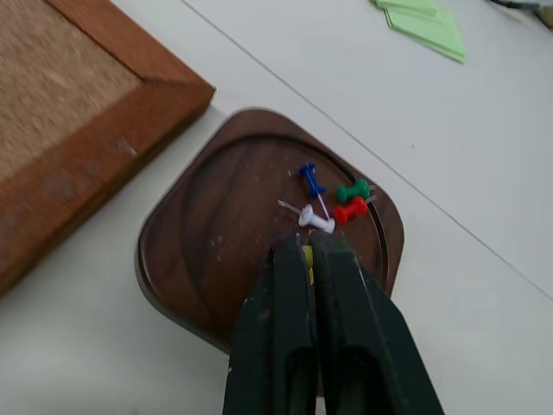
Estimate depth: the dark brown tray at (216, 252). Use cm.

11.3

please estimate depth for the spot at (58, 146)
Use cm.

10.1

Could you figure out which of the spot at (116, 27) and the spot at (492, 256) is farther away?

spot at (492, 256)

Tell me if the spot at (60, 152) is beyond 4.6 centimeters from the camera. True or false?

True

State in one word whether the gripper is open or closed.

Closed

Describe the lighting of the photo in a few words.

Dim and slightly uneven

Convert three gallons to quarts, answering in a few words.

12 quarts

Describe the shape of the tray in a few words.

Square with rounded corners

